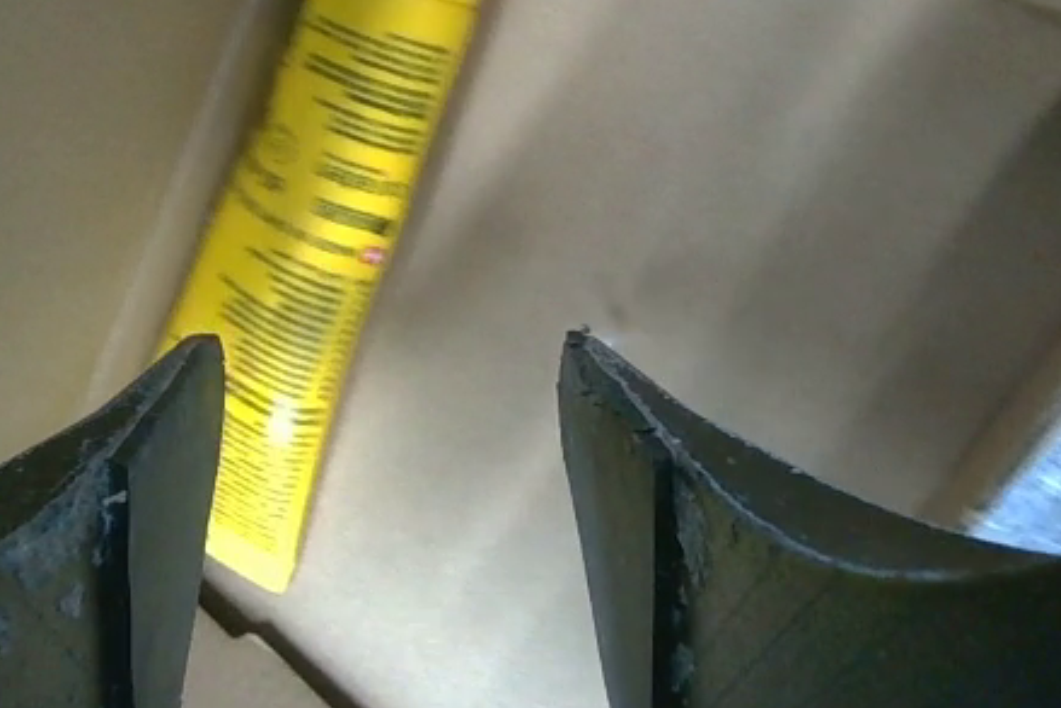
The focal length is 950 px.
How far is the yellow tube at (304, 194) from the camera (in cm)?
17.3
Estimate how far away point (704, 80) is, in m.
0.169
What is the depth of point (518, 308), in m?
0.185
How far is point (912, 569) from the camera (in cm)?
6.4
